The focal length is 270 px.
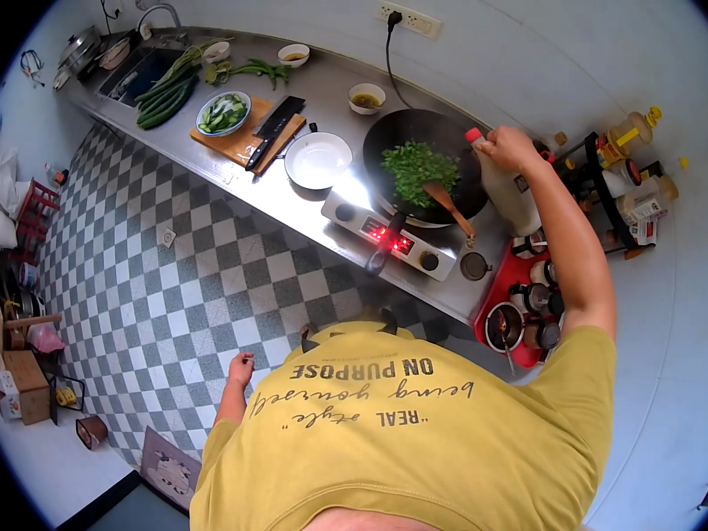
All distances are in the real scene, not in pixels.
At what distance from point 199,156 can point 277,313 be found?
0.90 metres

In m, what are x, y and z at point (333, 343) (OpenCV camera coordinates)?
(-0.029, 0.106, 0.360)

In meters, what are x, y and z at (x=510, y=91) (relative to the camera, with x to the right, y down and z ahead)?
(0.433, -0.498, 0.562)

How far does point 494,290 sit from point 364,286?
2.648ft

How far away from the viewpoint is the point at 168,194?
1.40m

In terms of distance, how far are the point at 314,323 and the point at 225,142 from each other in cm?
97.0

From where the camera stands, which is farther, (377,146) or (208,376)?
(208,376)

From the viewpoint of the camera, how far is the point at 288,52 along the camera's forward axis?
2.370 ft

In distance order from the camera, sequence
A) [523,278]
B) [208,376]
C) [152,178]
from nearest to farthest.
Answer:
[523,278]
[208,376]
[152,178]

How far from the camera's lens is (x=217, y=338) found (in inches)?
52.43

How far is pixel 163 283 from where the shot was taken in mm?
1327

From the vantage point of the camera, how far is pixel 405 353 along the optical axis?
0.997 feet

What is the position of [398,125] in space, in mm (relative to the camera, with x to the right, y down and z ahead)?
(110, -366, 640)

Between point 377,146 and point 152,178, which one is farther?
point 152,178

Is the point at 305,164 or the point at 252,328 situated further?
the point at 252,328

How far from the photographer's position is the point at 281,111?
0.71m

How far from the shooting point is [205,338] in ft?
4.34

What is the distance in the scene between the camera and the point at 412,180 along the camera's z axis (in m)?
0.63

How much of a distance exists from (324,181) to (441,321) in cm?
99.1

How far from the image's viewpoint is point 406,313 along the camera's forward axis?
1.35 meters

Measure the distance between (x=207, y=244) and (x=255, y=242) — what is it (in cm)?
29.8

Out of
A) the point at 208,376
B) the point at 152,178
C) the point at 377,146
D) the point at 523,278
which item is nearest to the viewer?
the point at 377,146

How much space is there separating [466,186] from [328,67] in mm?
662
